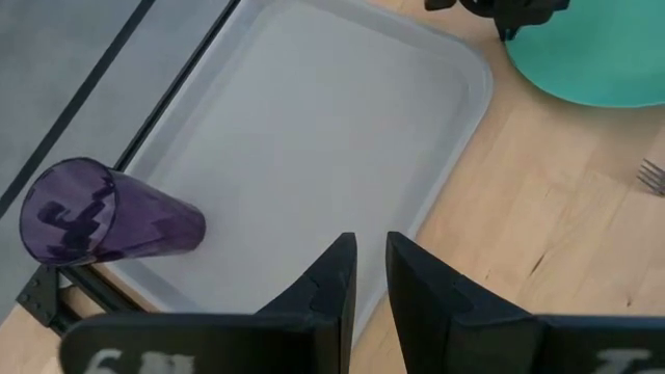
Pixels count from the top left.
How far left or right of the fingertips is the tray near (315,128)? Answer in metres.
0.037 m left.
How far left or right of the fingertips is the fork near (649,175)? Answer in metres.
0.325 m right.
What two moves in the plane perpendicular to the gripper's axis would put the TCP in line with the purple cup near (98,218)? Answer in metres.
0.235 m left and 0.077 m down.
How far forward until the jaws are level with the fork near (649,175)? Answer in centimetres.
24.4 cm.
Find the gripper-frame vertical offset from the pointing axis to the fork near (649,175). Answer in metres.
0.050 m down.
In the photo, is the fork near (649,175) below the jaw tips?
No.
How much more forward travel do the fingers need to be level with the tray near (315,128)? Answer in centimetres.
33.5 cm.
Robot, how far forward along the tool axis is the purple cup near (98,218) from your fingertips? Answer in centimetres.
19.0 cm.
